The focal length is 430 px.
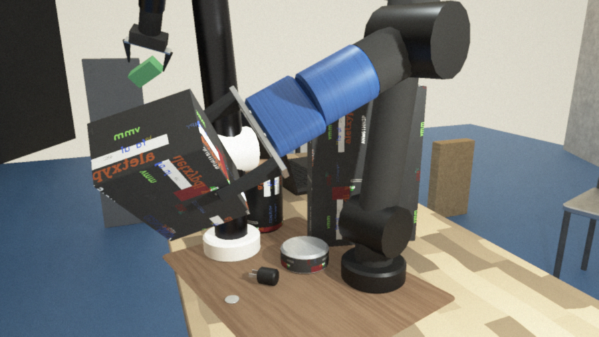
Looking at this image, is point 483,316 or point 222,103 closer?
point 222,103

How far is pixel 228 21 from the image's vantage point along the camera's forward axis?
28.69 inches

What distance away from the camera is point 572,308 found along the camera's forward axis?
63.6 cm

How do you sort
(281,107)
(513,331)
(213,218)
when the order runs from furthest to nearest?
1. (513,331)
2. (213,218)
3. (281,107)

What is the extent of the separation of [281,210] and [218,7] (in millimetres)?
410

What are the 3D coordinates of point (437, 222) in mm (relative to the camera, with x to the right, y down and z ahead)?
(301, 117, 944)

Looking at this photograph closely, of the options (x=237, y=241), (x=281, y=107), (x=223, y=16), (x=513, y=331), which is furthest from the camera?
(x=237, y=241)

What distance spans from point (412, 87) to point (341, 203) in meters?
0.268

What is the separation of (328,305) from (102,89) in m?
2.458

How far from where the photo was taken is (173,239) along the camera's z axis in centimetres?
50.8

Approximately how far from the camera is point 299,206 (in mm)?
1040

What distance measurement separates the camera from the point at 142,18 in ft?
3.429

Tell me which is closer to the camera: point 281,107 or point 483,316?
point 281,107

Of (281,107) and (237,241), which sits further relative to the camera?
(237,241)

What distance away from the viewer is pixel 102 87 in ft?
8.681

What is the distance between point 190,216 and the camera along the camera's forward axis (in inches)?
18.51

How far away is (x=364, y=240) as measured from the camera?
2.192 feet

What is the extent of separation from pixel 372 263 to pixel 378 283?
0.106 ft

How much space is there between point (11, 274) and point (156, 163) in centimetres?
245.9

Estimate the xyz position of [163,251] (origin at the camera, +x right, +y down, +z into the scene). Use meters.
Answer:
(-0.802, 0.487, 2.551)

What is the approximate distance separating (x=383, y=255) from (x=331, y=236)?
177 millimetres

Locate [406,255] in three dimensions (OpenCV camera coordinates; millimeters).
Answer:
(198, 160, 798)

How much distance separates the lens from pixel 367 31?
49.1 centimetres
